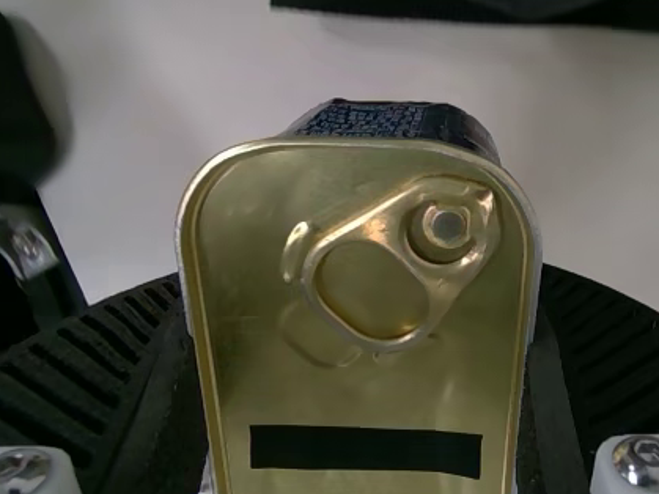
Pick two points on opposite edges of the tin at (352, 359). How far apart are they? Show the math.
Actual size: about 5.1 cm
Edge pixels: (198, 359), (524, 359)
Apparent size = 524 - 198 = 326 px
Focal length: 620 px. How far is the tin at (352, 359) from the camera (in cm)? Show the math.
Depth = focal length * actual size / apparent size = 620 * 5.1 / 326 = 9.7 cm
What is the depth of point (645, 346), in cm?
8.9
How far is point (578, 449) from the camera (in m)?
0.073
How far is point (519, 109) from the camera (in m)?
0.241
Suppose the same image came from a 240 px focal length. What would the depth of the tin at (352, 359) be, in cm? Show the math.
Depth = focal length * actual size / apparent size = 240 * 5.1 / 326 = 3.8 cm
